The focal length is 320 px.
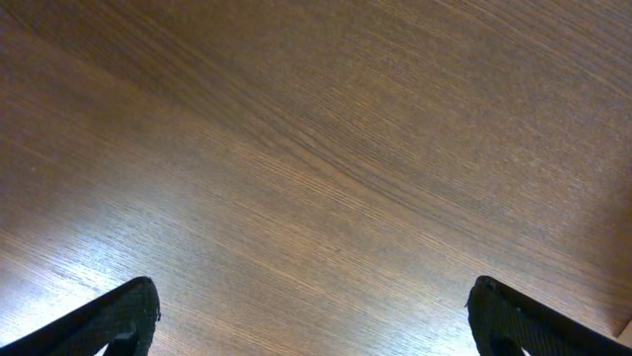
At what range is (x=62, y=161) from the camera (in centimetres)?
28.5

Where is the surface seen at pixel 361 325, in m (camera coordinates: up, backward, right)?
(-0.140, -0.304, 0.042)

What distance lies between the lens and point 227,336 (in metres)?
0.31

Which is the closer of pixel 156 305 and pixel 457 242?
pixel 156 305

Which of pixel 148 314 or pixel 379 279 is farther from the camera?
pixel 379 279

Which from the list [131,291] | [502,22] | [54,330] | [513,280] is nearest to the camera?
[54,330]

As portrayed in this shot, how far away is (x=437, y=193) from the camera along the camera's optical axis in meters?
0.28

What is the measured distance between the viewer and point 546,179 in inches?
10.98

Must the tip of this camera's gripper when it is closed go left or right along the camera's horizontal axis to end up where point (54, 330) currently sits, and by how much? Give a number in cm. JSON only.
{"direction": "left", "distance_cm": 5.1}

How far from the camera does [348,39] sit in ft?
0.87

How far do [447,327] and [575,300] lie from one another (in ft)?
0.39

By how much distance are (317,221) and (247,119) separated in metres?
0.11

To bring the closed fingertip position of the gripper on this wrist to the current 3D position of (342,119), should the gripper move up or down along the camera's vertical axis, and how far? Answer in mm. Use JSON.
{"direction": "up", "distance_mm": 85}

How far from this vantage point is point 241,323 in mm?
307

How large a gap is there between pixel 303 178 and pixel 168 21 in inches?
6.84

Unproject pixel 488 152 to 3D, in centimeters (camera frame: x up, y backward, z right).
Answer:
(2.3, -27.7, 14.8)

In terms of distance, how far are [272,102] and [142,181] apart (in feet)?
0.45

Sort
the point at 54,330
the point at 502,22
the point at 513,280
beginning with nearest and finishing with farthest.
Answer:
the point at 54,330 → the point at 502,22 → the point at 513,280

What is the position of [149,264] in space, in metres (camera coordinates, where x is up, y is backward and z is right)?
(-0.080, -0.299, -0.158)

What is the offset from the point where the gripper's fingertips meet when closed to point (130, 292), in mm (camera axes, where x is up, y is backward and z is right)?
(4, 13, -48)

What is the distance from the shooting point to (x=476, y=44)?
263 mm

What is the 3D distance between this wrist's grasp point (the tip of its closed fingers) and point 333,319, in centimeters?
23.2

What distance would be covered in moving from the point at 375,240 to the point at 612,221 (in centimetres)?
21.2

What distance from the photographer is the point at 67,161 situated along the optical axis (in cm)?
28.5

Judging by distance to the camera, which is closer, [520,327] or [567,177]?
[520,327]

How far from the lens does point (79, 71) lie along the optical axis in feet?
0.90
